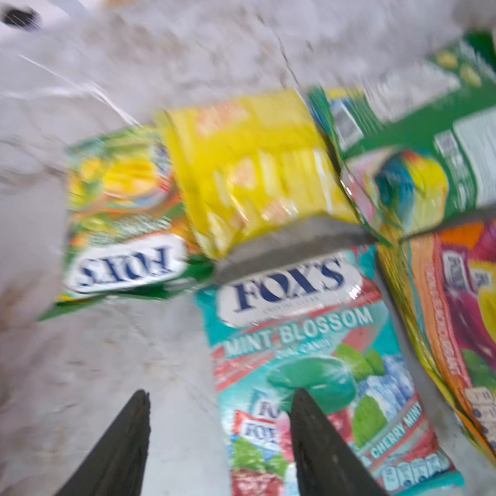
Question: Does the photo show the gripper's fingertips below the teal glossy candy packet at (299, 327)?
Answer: Yes.

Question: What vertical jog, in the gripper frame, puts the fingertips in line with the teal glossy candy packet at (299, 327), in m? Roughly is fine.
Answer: The up/down offset of the teal glossy candy packet at (299, 327) from the tool axis, in gripper coordinates, is 0.04 m down.

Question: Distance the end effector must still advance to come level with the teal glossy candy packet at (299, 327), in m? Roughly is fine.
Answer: Estimated 0.08 m.

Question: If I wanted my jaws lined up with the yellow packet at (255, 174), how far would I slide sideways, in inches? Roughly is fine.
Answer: It's 1 in to the right.

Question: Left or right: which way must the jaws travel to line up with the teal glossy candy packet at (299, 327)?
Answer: It's right for the teal glossy candy packet at (299, 327).

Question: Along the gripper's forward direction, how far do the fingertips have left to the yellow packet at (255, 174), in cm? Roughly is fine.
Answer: About 13 cm, forward only.

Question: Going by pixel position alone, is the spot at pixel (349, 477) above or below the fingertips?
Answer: The spot at pixel (349, 477) appears below the fingertips in the picture.

